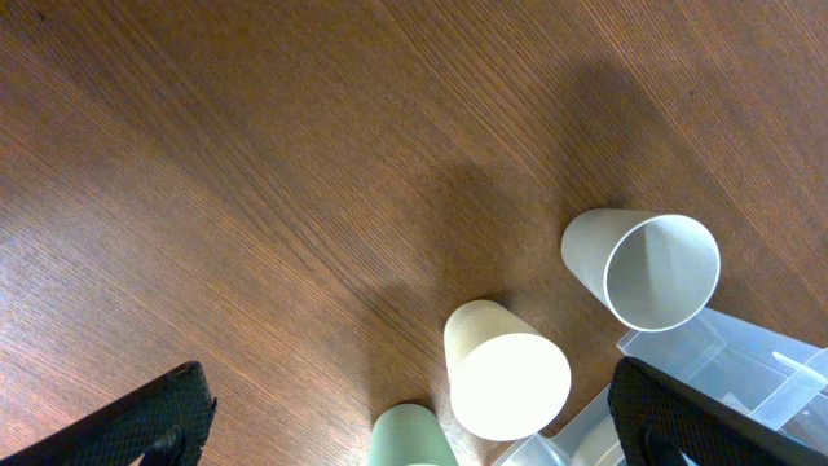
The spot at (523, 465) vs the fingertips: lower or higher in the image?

lower

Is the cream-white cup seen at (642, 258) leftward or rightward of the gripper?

right

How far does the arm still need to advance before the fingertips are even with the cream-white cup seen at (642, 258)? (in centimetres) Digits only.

20.9

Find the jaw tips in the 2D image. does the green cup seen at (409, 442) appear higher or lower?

lower

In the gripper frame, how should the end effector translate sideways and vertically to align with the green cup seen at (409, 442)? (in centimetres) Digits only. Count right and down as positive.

-0.4, 19.0

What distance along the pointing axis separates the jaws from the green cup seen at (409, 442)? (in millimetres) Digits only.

130

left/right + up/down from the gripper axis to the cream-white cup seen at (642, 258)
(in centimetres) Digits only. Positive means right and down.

17.4, 8.5

